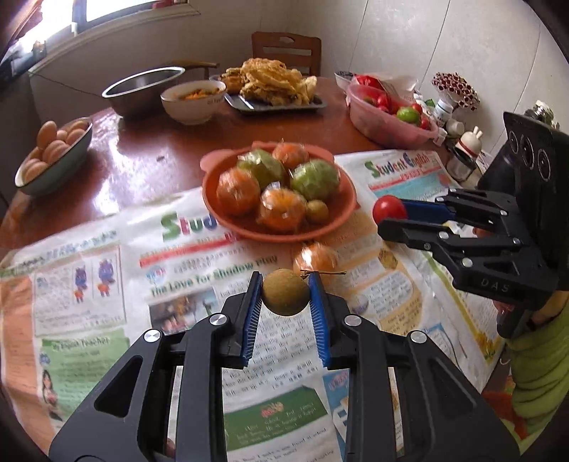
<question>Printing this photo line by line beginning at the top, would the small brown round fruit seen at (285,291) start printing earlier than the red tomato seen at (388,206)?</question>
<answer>no</answer>
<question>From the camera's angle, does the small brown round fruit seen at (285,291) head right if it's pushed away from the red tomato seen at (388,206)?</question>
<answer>no</answer>
